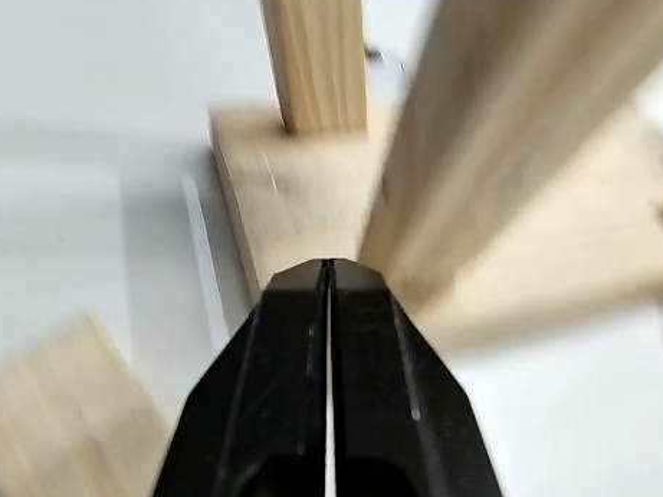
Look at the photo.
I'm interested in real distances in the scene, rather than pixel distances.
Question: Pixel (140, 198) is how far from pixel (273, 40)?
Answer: About 86 mm.

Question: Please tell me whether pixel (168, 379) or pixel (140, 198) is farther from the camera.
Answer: Pixel (140, 198).

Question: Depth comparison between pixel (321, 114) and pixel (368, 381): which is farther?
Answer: Pixel (321, 114).

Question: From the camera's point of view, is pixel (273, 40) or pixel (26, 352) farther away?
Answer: Pixel (273, 40).

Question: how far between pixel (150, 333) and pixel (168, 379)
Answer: About 18 mm.

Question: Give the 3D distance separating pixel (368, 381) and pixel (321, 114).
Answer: About 149 mm.

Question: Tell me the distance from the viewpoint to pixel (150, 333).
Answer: About 146 mm.

